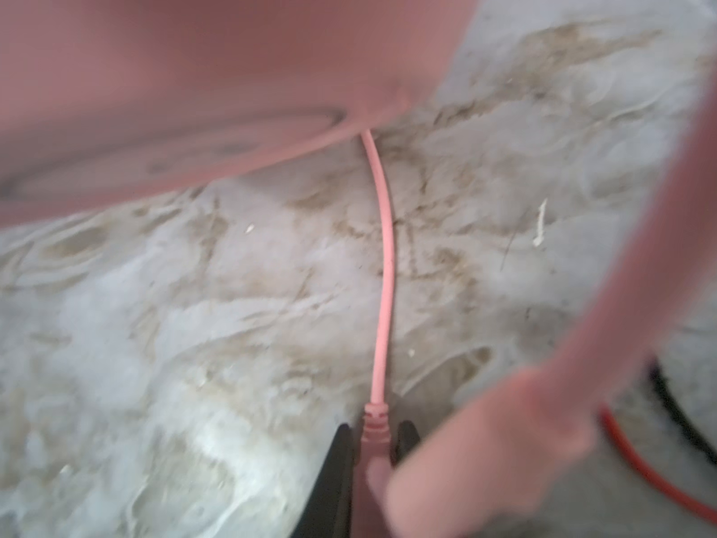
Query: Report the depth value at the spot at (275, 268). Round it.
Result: approx. 5 inches
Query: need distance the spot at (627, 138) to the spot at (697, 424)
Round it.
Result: approx. 4 inches
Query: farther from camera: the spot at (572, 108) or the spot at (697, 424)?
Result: the spot at (572, 108)
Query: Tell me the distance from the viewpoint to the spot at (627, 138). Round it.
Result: approx. 4 inches
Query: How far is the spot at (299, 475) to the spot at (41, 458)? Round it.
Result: approx. 4 inches
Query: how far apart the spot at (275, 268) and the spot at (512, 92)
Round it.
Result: approx. 5 inches
